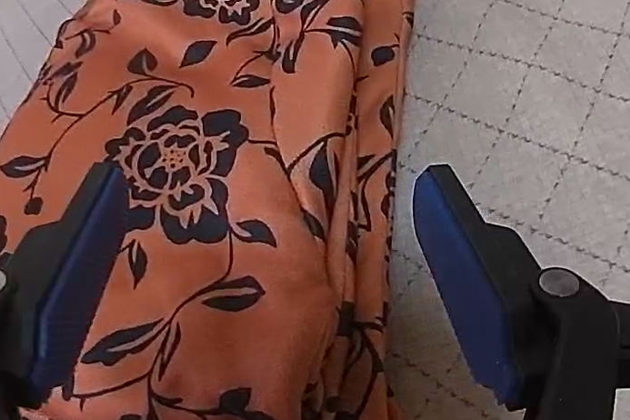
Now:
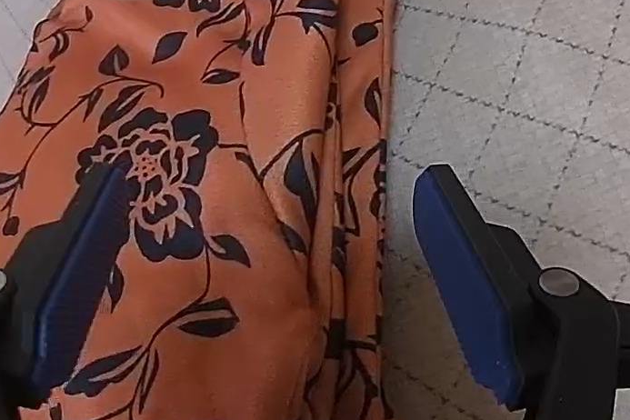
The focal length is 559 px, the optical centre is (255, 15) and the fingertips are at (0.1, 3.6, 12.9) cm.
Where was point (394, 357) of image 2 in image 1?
[393, 345]
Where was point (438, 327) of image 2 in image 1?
[437, 322]
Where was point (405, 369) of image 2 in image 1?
[404, 356]
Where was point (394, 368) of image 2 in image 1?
[393, 355]
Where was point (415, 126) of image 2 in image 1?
[422, 141]
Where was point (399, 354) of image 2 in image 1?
[398, 342]
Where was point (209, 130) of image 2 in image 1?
[239, 128]
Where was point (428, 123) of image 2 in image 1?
[435, 139]
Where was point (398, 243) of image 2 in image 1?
[401, 244]
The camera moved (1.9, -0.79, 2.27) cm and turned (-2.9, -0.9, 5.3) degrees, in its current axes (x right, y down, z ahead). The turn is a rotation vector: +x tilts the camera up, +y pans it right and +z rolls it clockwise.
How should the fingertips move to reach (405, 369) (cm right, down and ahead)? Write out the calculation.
Match in image 1: (404, 356)
Lens distortion: too large to triangulate
Depth by eye ≈ 15.7 cm
Right of the camera ≈ 5.1 cm
Down from the camera ≈ 12.0 cm
From the fingertips = (right, down, depth) - fingertips = (5.1, 12.0, 15.7) - (0.1, 3.6, 12.9) = (5.0, 8.4, 2.8) cm
Would closing now pinch that exact spot? no
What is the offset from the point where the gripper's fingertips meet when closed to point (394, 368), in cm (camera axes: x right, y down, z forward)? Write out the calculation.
Match in image 1: (393, 355)
Lens distortion: too large to triangulate
Depth by eye ≈ 15.9 cm
Right of the camera ≈ 4.7 cm
Down from the camera ≈ 12.0 cm
From the fingertips = (right, down, depth) - fingertips = (4.7, 12.0, 15.9) - (0.1, 3.6, 12.9) = (4.6, 8.4, 3.0) cm
Would closing now pinch that exact spot? no
